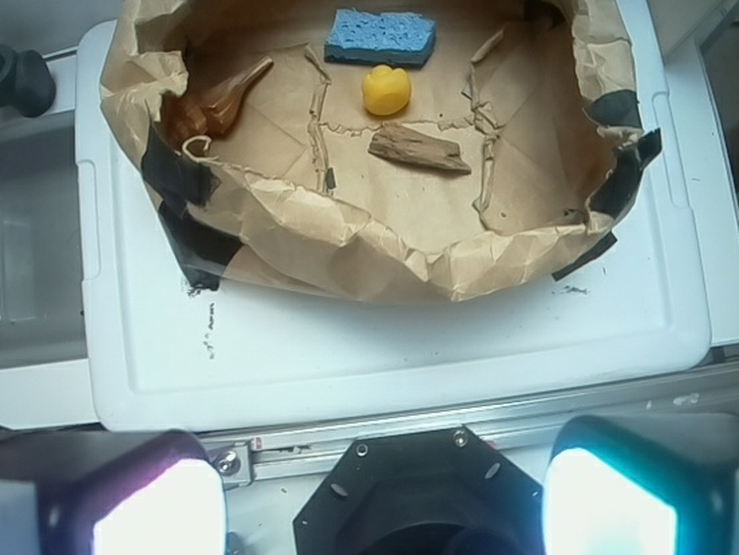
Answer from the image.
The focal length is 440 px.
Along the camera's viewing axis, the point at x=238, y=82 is 297 millimetres out.
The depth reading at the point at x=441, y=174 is 297 millimetres.
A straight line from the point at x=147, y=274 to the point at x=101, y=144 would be 99 millimetres long.
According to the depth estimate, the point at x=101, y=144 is 300 millimetres from the camera.
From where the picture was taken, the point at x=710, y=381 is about 273 millimetres away.
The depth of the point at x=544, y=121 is 298 millimetres.
